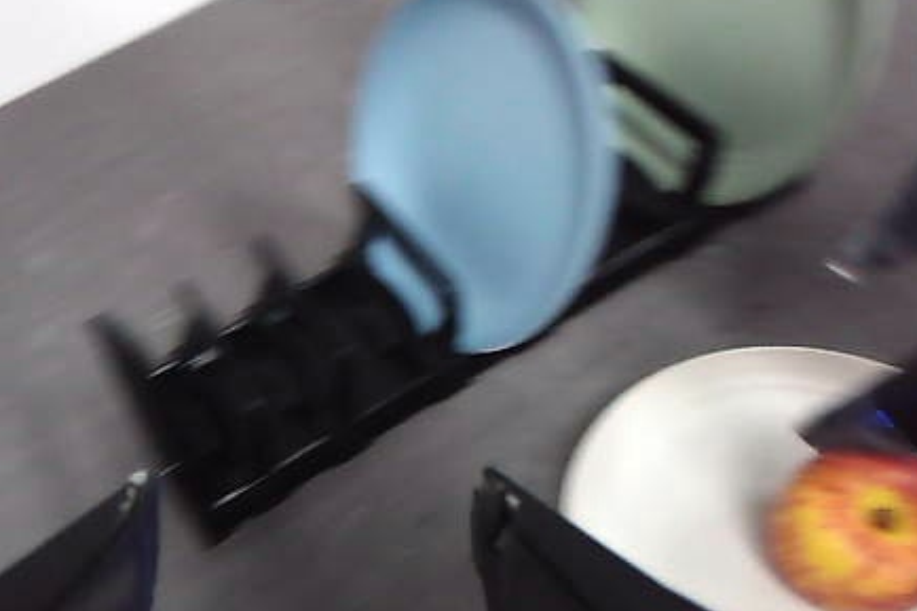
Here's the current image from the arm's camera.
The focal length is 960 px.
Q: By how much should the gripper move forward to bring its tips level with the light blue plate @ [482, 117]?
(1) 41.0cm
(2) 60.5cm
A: 1
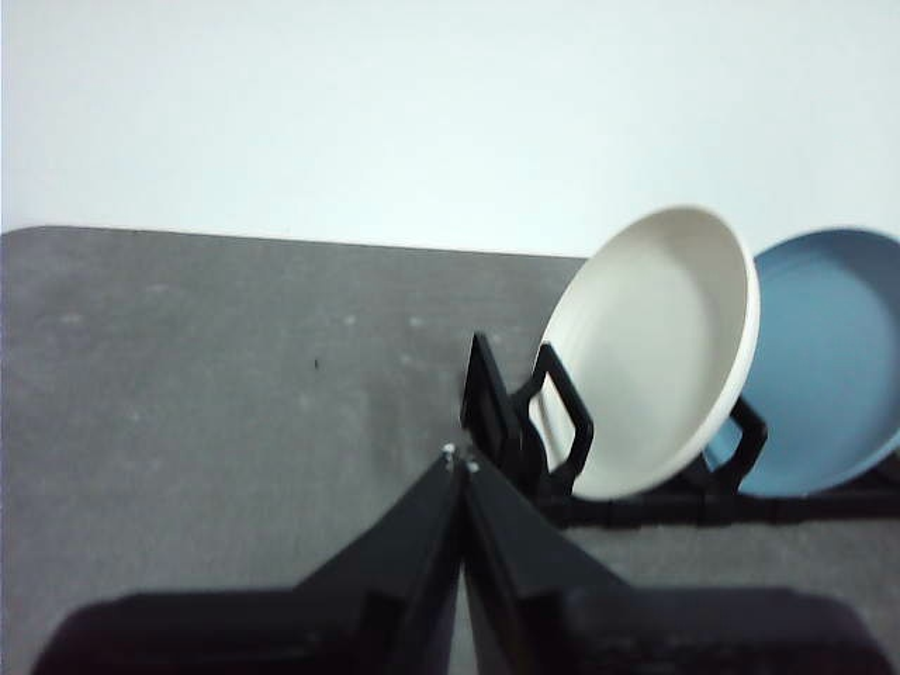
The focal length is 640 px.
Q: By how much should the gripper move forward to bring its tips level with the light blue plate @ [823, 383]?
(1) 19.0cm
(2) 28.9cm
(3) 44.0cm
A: 2
